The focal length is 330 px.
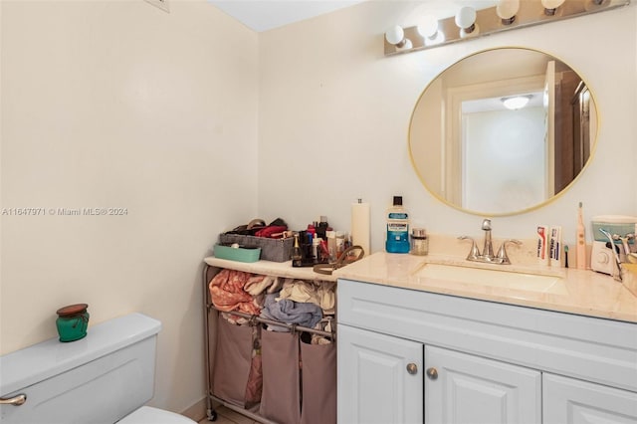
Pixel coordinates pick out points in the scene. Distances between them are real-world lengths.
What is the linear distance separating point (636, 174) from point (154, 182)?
2.01 meters

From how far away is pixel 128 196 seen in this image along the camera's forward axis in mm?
1444

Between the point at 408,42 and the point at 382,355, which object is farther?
the point at 408,42

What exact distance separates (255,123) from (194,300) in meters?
1.14

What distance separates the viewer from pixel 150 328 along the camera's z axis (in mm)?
1302

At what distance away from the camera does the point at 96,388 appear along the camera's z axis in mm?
1127

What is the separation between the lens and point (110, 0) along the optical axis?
1.36 m

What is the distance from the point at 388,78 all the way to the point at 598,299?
1303mm

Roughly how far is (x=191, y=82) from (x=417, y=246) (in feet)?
4.66

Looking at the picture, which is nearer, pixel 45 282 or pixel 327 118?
pixel 45 282

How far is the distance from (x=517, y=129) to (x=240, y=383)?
1783mm

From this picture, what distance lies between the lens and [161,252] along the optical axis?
1584 millimetres

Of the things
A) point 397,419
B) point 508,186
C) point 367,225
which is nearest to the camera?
point 397,419

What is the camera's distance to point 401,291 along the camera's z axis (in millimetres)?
1152

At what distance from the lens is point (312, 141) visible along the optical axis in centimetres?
196

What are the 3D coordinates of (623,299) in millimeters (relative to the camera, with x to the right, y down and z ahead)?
(886, 253, 954)

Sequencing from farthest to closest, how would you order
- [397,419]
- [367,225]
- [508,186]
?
[367,225]
[508,186]
[397,419]

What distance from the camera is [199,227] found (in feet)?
5.80

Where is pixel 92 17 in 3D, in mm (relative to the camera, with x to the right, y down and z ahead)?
(-895, -769, 1297)

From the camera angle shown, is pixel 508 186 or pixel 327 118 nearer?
pixel 508 186

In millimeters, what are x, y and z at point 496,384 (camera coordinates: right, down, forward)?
(549, 533, 1014)

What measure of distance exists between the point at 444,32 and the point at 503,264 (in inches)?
43.6

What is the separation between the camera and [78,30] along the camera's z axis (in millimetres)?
1257
